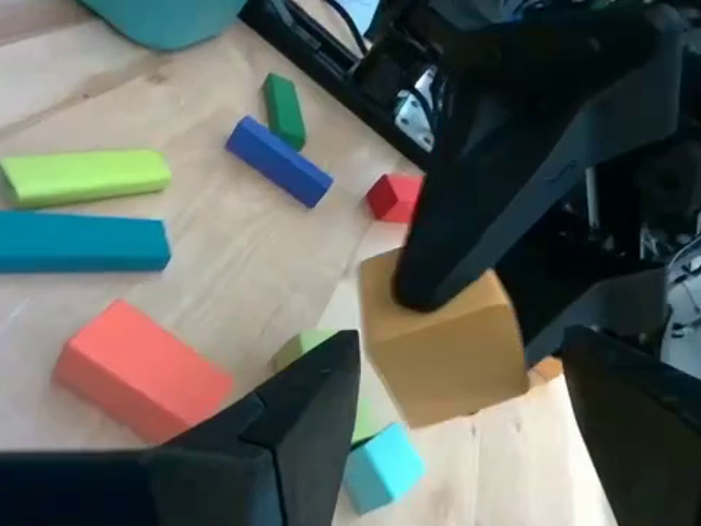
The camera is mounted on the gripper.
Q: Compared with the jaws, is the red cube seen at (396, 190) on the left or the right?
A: left
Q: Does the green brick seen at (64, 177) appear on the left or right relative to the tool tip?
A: left
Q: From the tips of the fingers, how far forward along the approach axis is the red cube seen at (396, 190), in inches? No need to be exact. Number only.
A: 12
